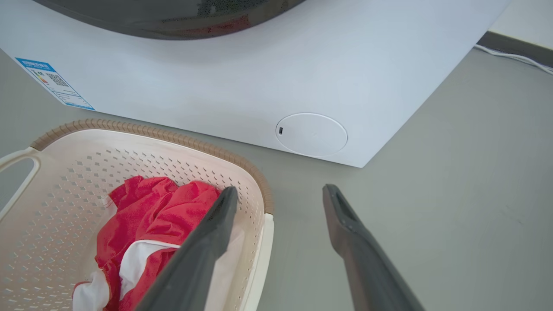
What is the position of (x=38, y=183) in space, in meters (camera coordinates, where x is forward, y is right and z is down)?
(0.232, -0.276, 0.033)

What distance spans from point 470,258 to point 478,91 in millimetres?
383

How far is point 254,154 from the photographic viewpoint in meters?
0.385

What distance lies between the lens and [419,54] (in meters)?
0.169

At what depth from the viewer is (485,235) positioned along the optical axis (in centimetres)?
33.7

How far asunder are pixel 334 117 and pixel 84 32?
30.5 cm

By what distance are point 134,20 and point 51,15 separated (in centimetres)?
13.7

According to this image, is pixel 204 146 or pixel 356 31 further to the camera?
pixel 204 146

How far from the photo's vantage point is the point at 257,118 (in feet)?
1.016

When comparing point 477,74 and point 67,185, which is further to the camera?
point 477,74

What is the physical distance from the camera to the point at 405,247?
1.073ft

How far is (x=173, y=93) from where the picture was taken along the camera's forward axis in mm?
297

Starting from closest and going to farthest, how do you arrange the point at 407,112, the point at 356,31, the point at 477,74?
the point at 356,31
the point at 407,112
the point at 477,74

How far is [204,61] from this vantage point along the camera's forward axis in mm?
228

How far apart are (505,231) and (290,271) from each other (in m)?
0.378

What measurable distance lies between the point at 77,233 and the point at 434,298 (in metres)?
0.522

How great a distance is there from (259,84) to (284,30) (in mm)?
76

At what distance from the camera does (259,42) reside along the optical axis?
0.631ft

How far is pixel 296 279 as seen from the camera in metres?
0.306

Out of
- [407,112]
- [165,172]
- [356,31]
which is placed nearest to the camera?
[356,31]

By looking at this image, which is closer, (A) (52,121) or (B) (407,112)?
(B) (407,112)

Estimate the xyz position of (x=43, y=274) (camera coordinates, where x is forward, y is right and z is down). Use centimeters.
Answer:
(24.0, -28.5, 14.6)

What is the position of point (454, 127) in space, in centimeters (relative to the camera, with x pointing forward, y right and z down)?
(42.3, 37.1, -5.7)
